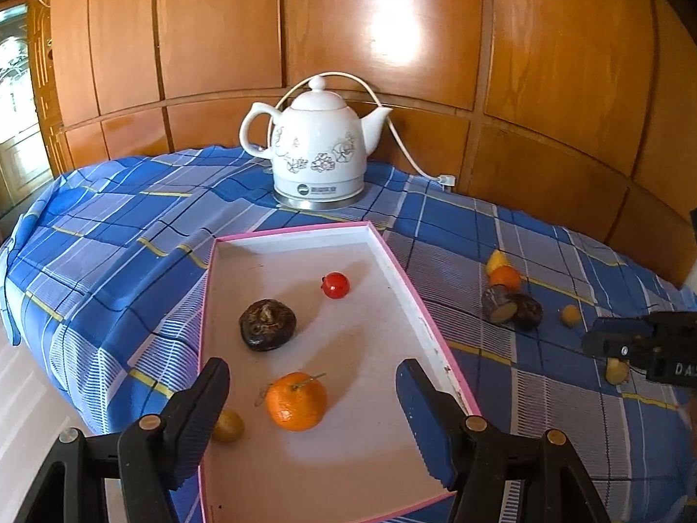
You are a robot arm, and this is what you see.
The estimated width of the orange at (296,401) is 4.3cm.
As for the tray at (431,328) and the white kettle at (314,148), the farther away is the white kettle.
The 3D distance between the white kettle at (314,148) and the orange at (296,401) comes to 32.9cm.
